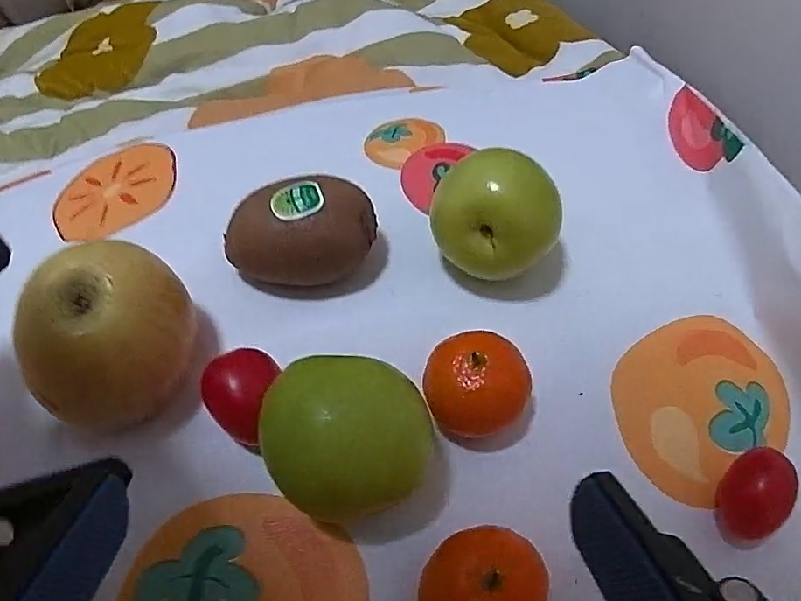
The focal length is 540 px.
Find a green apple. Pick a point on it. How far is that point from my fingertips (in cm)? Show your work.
Where the fingertips would meet: pixel (348, 473), depth ≈ 12.9 cm
Green apple: pixel (496, 210), depth ≈ 19.2 cm
Forward = object depth − fingertip depth = 19.2 − 12.9 = 6.3 cm
Right of the fingertips ≈ 5.6 cm
Down from the fingertips ≈ -7.9 cm
Straight-line distance = √(forward² + right² + down²) = √(6.3² + 5.6² + (-7.9)²) = 11.6 cm
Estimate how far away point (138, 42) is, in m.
0.733
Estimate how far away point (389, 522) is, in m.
0.171
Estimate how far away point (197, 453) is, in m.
0.192
